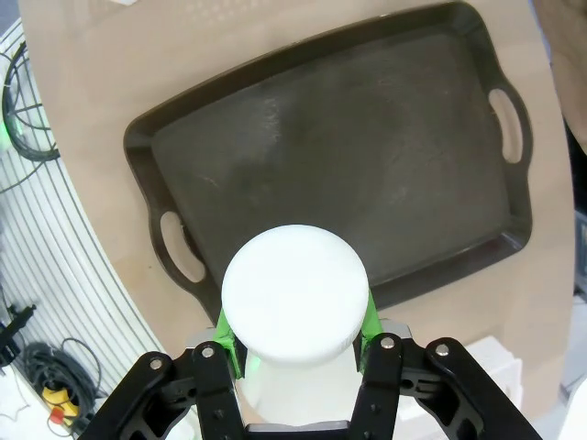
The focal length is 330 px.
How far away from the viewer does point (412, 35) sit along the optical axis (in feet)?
0.921

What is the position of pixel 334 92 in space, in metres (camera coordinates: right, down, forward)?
(0.038, -0.132, 0.304)

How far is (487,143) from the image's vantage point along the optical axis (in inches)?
12.36

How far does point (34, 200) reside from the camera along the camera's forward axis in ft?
1.615

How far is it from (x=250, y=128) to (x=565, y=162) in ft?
1.277

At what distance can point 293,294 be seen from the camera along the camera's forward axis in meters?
0.109

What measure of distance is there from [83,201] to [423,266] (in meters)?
0.411

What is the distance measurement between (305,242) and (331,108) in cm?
22.9

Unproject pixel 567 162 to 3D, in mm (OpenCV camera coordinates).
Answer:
(350, -84, 320)

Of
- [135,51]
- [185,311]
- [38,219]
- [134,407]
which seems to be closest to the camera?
[134,407]

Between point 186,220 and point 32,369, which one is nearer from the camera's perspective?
point 186,220

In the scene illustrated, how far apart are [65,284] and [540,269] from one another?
81.9 centimetres

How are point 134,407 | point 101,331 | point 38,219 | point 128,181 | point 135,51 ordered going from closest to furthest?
point 134,407 < point 135,51 < point 128,181 < point 38,219 < point 101,331

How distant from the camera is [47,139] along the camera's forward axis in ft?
1.494

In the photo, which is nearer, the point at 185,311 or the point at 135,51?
the point at 135,51

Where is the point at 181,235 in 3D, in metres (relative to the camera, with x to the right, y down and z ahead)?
(-0.125, 0.008, 0.352)

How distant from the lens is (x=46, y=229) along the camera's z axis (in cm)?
51.2

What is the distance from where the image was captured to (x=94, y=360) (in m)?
0.617

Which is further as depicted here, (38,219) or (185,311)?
(38,219)

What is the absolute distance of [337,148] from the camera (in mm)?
322

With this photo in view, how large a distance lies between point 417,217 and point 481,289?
14.3 cm

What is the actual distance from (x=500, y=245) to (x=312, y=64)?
288 mm

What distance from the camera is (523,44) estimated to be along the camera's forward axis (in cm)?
27.7
